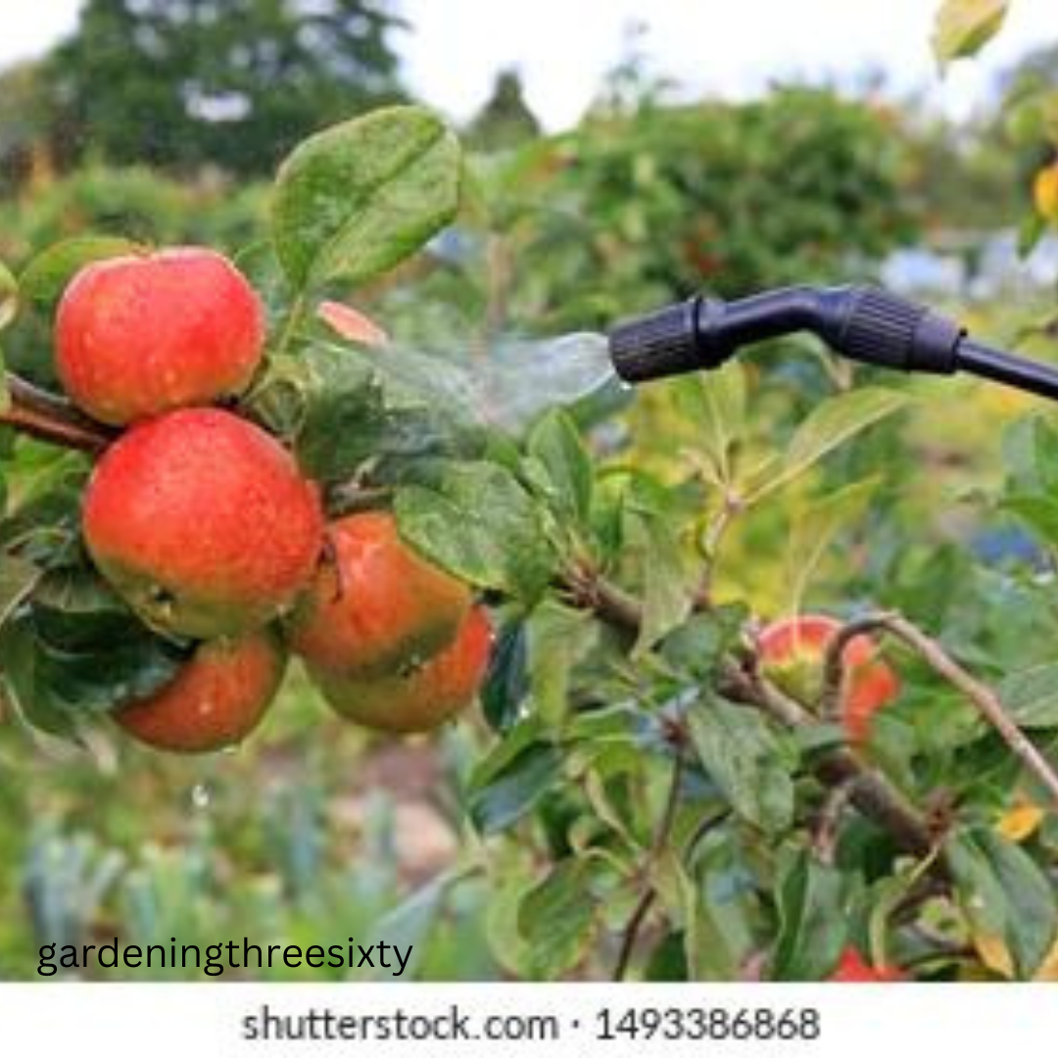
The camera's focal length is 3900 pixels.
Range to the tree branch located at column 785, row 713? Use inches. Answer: Approximately 61.1 in.
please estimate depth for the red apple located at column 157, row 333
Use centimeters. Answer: Its depth is about 124.6 cm.
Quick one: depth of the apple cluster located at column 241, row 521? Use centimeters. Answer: It's 125.5 cm away.
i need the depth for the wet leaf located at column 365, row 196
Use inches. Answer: About 51.3 in from the camera.
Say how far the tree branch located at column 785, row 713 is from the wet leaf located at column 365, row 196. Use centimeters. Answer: ~34.8 cm
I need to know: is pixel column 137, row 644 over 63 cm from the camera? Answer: Yes
